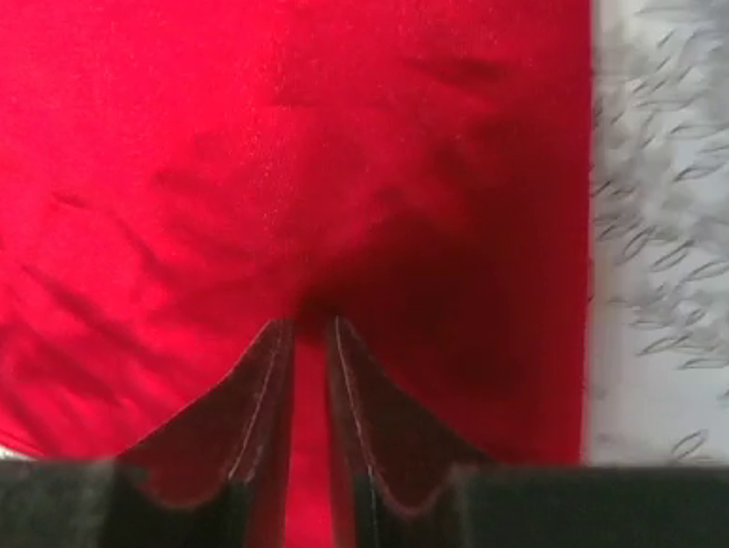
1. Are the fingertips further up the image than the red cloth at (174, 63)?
No.
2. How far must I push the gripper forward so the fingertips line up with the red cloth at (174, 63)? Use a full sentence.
The remaining forward travel before the fingers are even with the red cloth at (174, 63) is 3.7 centimetres.
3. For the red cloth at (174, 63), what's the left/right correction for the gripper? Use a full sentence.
Measured sideways from the fingers, the position of the red cloth at (174, 63) is 2.6 centimetres left.
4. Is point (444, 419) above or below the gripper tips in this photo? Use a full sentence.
Point (444, 419) appears below the gripper tips in the photo.
